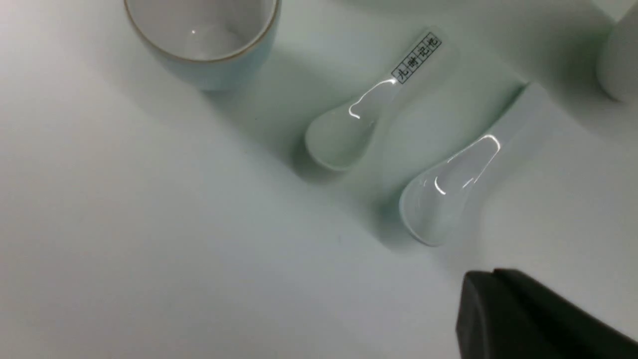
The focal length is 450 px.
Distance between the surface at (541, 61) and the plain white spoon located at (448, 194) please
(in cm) 12.4 cm
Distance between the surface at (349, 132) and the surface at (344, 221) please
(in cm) 5.8 cm
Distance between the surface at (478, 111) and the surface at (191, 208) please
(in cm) 20.2 cm
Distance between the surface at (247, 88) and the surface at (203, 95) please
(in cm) 2.8 cm
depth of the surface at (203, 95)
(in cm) 28.9 cm
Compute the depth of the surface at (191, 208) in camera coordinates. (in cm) 27.6 cm
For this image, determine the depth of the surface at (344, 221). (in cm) 28.7 cm
